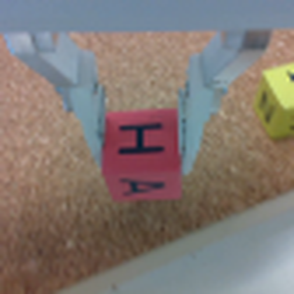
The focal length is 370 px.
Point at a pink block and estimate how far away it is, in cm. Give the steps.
Location: (141, 159)
Edges: (103, 154), (176, 154)
Size in the image = 176 - 103 = 73 px
Real size: about 3.7 cm
Depth = focal length * real size / size in the image = 370 * 3.7 / 73 = 18.8 cm
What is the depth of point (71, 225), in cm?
22.8
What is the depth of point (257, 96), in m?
0.26
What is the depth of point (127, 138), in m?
0.18
